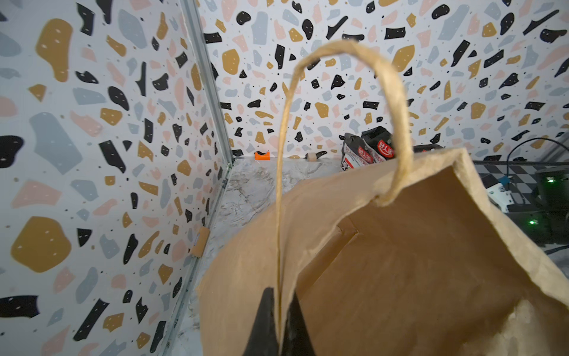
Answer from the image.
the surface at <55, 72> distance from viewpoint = 25.4 centimeters
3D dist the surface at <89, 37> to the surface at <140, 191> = 23.8 centimeters
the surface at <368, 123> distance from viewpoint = 70.6 centimeters
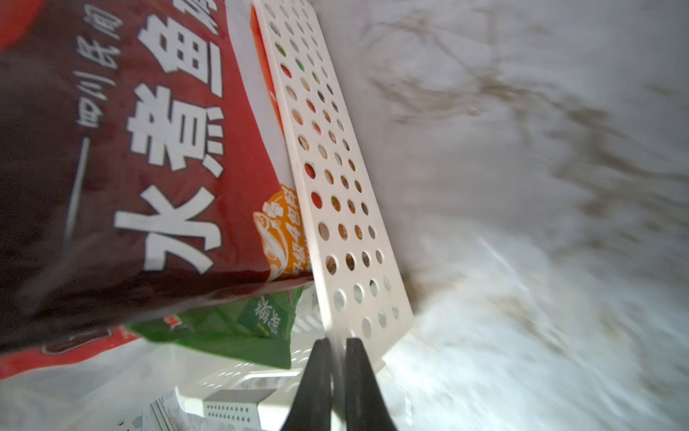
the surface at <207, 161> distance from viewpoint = 8.5 centimeters
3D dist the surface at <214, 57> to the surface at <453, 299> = 17.1 centimeters
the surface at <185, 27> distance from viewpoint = 10.2 centimeters
